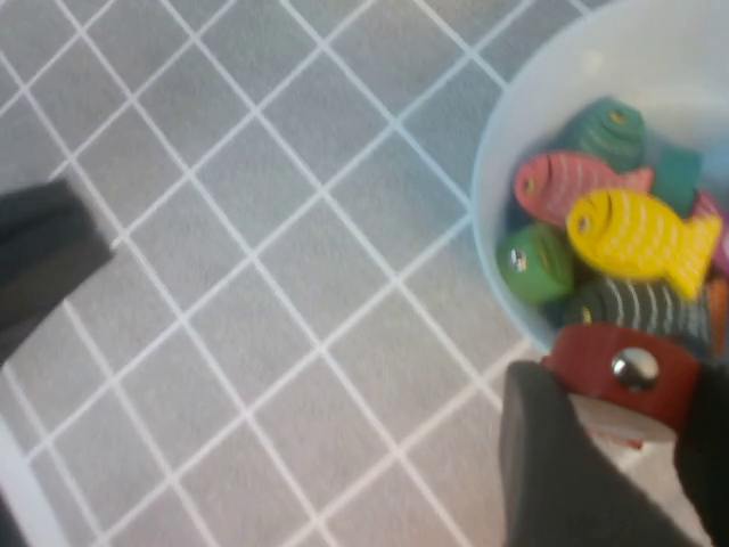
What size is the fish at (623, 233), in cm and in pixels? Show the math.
True size ≈ 4.2 cm
Endpoints: (566, 217), (711, 259)
Size in the image = sqrt((711 - 566)^2 + (259 - 217)^2) = 151 px
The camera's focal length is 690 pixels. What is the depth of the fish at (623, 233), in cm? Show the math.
Depth = focal length * true size / size in the image = 690 * 4.2 / 151 = 19.2 cm
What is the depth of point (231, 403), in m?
0.269
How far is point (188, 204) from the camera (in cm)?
29.0
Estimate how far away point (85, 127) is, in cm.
31.3
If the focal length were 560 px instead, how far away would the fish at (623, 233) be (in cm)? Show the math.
Depth = focal length * true size / size in the image = 560 * 4.2 / 151 = 15.6 cm
